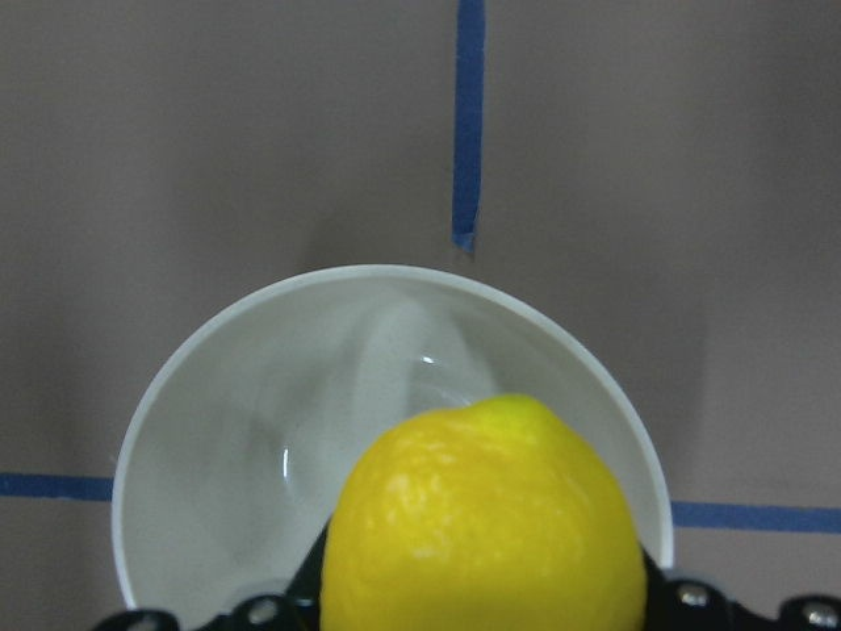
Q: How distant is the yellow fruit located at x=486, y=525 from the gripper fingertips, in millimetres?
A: About 49 millimetres.
